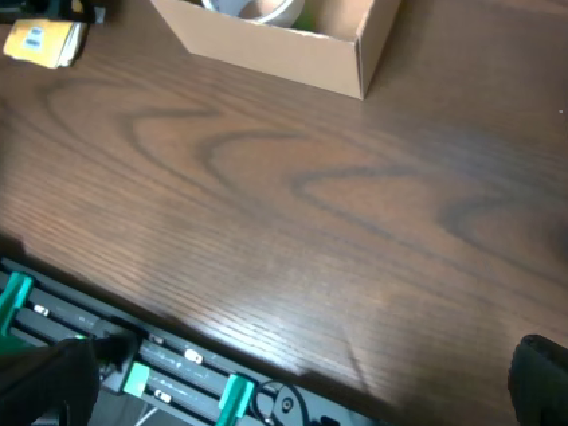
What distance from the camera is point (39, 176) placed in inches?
18.22

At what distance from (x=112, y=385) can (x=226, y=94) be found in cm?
28.6

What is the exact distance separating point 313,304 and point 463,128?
0.205 m

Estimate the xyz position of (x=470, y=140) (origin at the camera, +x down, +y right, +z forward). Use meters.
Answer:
(-0.064, 0.165, 0.378)

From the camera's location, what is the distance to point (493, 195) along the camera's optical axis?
0.364m

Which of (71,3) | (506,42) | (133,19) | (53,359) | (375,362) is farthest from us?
(133,19)

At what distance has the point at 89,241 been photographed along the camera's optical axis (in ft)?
1.427

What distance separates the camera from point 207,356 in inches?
14.58

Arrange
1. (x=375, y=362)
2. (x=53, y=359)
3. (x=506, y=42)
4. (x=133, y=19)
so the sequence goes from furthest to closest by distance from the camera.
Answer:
(x=133, y=19) > (x=506, y=42) > (x=375, y=362) > (x=53, y=359)

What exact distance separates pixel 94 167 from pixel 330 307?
0.277 meters

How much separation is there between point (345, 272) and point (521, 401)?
0.287 m

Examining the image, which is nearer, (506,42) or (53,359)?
(53,359)

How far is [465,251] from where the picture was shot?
35.9cm

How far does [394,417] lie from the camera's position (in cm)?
34.4

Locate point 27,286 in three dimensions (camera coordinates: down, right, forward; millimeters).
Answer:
(69, -238, 412)

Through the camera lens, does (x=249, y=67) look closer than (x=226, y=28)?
No

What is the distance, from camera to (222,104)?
436 millimetres

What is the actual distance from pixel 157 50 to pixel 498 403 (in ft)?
1.511

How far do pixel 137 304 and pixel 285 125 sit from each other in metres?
0.217

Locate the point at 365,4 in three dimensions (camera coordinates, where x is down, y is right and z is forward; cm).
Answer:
(-20.7, 8.2, 42.8)

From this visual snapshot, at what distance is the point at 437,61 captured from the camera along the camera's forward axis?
40.0cm

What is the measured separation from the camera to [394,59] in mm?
409
